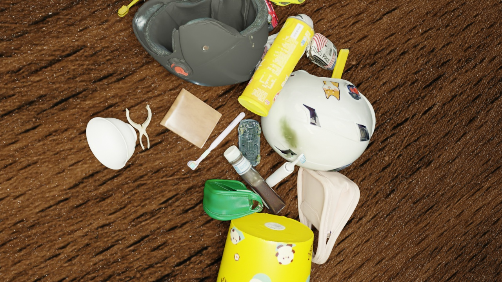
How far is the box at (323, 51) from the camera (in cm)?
90.0
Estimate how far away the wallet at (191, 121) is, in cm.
85.4
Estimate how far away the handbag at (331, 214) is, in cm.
88.3
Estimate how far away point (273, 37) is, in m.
0.827
